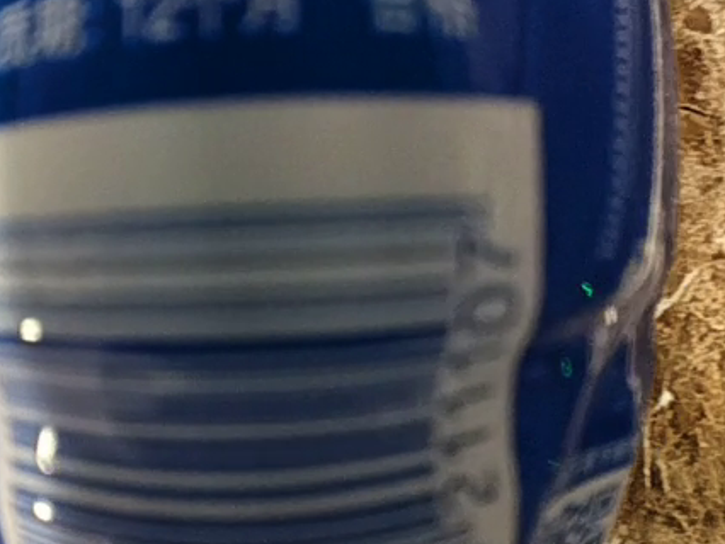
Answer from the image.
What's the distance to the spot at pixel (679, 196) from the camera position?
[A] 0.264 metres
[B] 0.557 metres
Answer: [A] 0.264 metres
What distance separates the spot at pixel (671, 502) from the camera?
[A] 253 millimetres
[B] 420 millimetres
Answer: [A] 253 millimetres
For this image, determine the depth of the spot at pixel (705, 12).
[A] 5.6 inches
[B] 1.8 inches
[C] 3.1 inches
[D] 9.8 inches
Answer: [D] 9.8 inches
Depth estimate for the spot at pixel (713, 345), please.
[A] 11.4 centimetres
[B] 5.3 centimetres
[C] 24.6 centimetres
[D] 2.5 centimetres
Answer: [C] 24.6 centimetres
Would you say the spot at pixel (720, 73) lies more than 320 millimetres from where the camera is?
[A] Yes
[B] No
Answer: [B] No
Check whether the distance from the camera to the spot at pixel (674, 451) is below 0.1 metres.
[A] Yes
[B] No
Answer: [B] No
